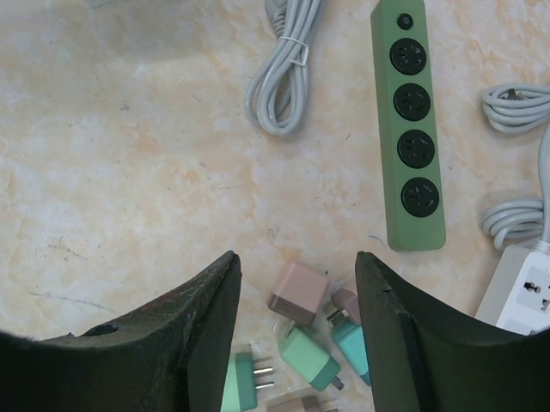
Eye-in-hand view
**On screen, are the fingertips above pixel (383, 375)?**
yes

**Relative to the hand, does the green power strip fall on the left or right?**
right

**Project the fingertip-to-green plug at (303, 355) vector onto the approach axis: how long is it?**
2cm

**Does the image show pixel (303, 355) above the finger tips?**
no

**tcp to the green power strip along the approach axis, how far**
20cm

